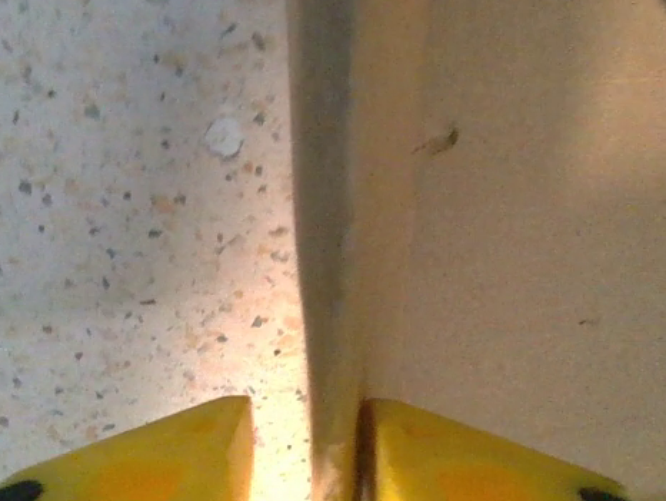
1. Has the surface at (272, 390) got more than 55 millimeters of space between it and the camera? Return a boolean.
true
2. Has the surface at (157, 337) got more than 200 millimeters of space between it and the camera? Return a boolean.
false
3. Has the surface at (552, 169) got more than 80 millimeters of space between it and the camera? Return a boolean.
true
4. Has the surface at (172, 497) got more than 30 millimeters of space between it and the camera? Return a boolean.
true
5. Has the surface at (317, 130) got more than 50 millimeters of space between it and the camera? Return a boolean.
true
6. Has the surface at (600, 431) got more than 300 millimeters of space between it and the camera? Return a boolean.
false
